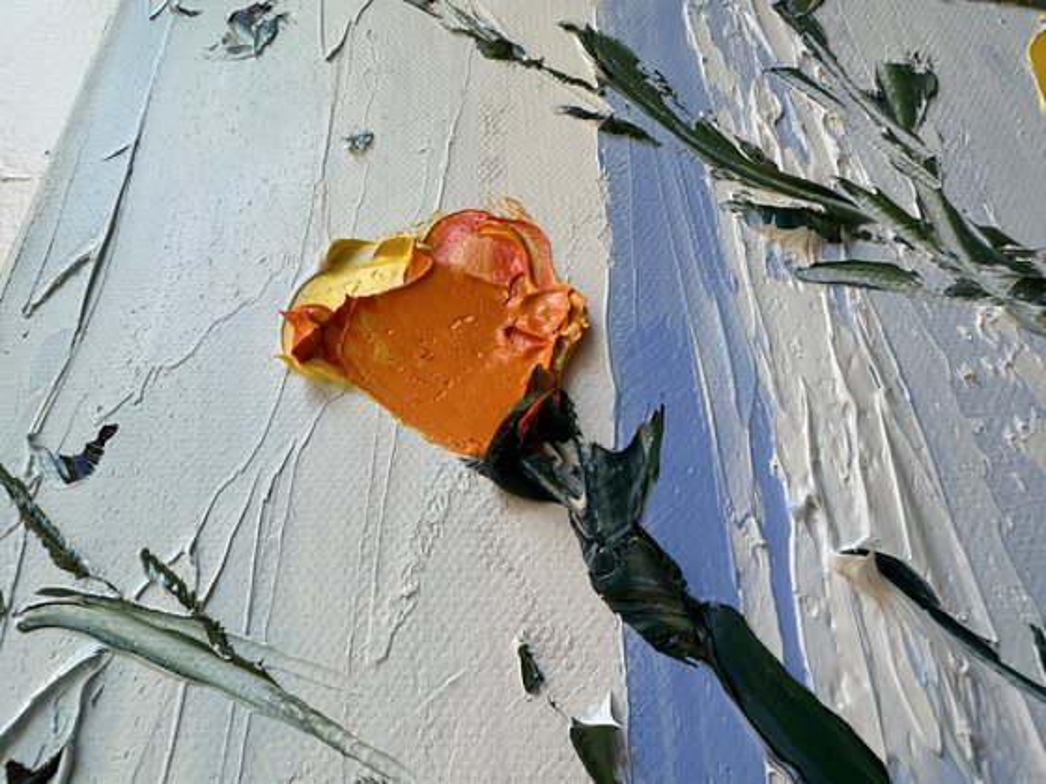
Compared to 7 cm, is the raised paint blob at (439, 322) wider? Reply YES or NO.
NO
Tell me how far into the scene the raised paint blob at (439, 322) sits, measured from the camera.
Estimated at 16.8 cm.
